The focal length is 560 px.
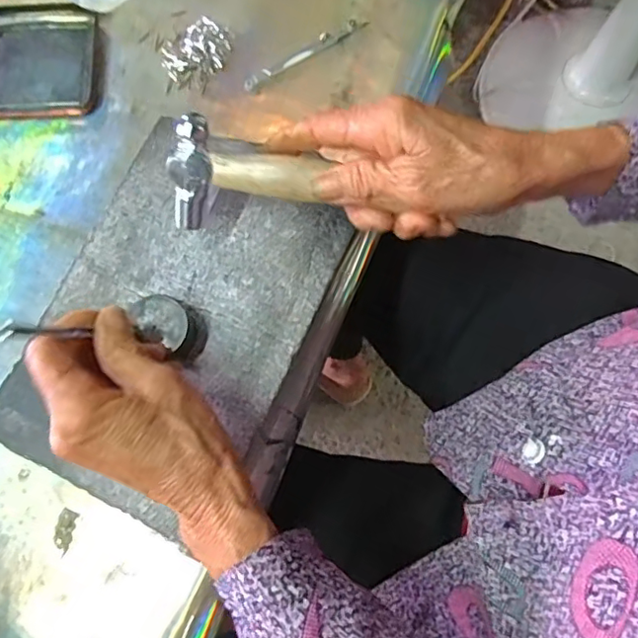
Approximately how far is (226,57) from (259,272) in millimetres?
219

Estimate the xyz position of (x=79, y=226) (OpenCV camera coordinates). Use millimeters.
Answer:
(-181, -70, 422)

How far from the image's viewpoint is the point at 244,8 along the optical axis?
0.47m

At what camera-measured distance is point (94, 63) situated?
0.47 m

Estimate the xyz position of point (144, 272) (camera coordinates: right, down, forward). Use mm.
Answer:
(-109, -29, 349)

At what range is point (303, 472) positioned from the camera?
1.652ft

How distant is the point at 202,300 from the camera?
342mm

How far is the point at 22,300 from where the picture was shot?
1.336 ft

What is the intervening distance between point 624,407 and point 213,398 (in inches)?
8.38

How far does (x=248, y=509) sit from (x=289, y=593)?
39 millimetres

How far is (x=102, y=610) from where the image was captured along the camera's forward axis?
35.0 cm

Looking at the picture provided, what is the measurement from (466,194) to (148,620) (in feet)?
1.03

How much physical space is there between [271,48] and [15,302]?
0.28m

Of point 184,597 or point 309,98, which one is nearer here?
point 184,597

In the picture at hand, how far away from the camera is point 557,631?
250mm

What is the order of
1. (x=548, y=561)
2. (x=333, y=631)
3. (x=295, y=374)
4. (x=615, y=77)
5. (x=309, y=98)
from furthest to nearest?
(x=615, y=77) > (x=309, y=98) > (x=295, y=374) > (x=548, y=561) > (x=333, y=631)

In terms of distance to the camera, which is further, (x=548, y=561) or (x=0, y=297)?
(x=0, y=297)

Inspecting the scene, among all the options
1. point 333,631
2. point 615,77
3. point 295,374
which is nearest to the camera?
point 333,631

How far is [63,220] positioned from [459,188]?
0.30m

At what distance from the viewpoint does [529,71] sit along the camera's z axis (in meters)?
1.05

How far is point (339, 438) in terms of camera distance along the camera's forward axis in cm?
92.1

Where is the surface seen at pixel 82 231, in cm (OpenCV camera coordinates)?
(-17.9, -6.6, 42.1)

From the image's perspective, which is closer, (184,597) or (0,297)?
(184,597)
